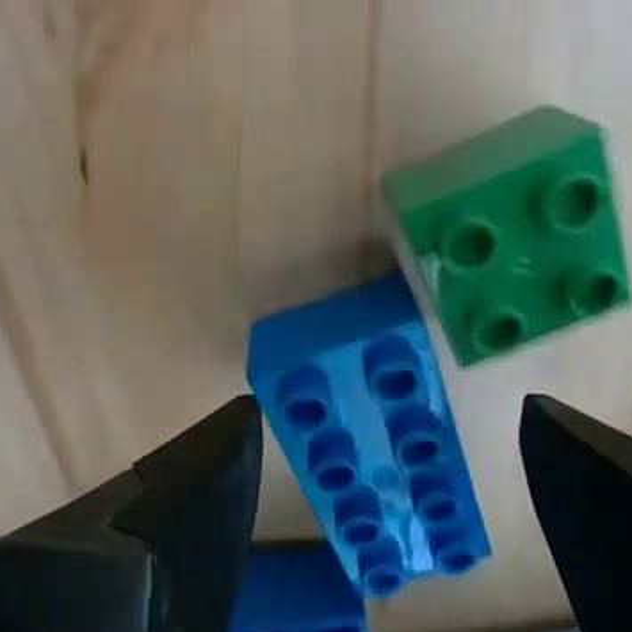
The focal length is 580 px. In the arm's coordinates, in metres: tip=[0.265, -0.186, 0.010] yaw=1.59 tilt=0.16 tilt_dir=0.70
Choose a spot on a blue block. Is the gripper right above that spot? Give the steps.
Blue block: pixel (371, 453)
Where the gripper would land: (392, 421)
Error right in the image ≈ -0.005 m
Error up in the image ≈ -0.004 m
Image right, in the arm's axes = (cos(yaw), sin(yaw)) = (cos(1.59), sin(1.59)) = (-0.019, 1.000)
Image up, in the arm's axes = (-sin(yaw), cos(yaw)) = (-1.000, -0.019)
Move = error right × image right + error up × image up = -0.005 × (-0.019, 1.000) + (-0.004) × (-1.000, -0.019) = (0.004, -0.005) m
New position = tip + move = (0.265, -0.186) + (0.004, -0.005) = (0.269, -0.191) m
Length of the move = √(0.004² + (-0.005)²) = 0.006 m
Lined up (within 0.02 m)? 0.006 < 0.02, so yes
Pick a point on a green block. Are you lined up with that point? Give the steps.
Green block: pixel (515, 232)
Where the gripper would land: (392, 421)
Error right in the image ≈ 0.015 m
Error up in the image ≈ 0.040 m
Image right, in the arm's axes = (cos(yaw), sin(yaw)) = (cos(1.59), sin(1.59)) = (-0.019, 1.000)
Image up, in the arm's axes = (-sin(yaw), cos(yaw)) = (-1.000, -0.019)
Move = error right × image right + error up × image up = 0.015 × (-0.019, 1.000) + 0.040 × (-1.000, -0.019) = (-0.040, 0.014) m
New position = tip + move = (0.265, -0.186) + (-0.040, 0.014) = (0.225, -0.172) m
Length of the move = √((-0.040)² + 0.014²) = 0.042 m
Lined up (within 0.02 m)? 0.042 ≥ 0.02, so no
